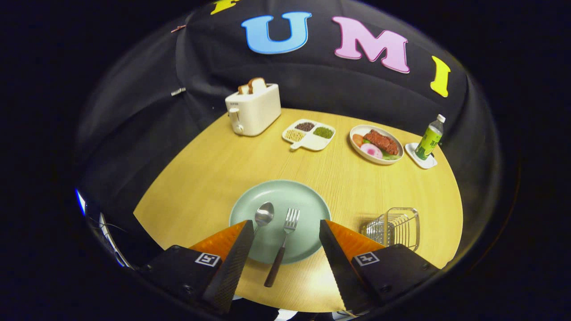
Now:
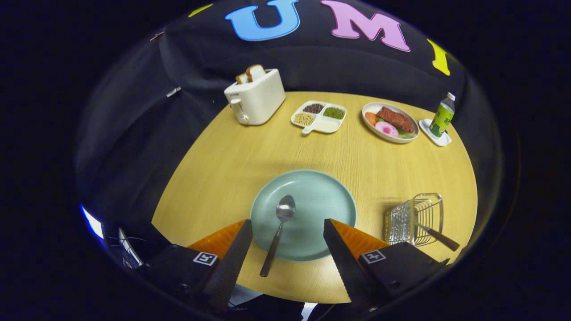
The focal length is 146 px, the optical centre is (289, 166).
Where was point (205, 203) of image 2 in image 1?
[189, 203]
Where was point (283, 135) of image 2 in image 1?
[272, 148]
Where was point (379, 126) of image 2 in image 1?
[365, 147]
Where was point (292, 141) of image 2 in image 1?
[280, 155]
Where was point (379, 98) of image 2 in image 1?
[369, 121]
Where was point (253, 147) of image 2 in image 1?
[243, 156]
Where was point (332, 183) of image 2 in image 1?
[312, 195]
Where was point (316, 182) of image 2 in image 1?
[297, 193]
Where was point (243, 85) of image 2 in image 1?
[243, 96]
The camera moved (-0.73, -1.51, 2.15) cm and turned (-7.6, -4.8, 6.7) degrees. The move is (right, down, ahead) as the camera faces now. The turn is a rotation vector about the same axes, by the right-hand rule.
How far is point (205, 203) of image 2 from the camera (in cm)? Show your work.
Match in image 1: (189, 203)
Lens distortion: too large to triangulate
Depth: about 31.7 cm
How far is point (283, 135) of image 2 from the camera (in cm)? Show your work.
Match in image 1: (272, 148)
Lens distortion: small
Corrected for the turn = (272, 148) rotated by (7.6, 4.8, -6.7) degrees = (281, 130)
Parallax in y = 130 - 135 = -5 px, too small to triangulate
Depth: about 42.1 cm
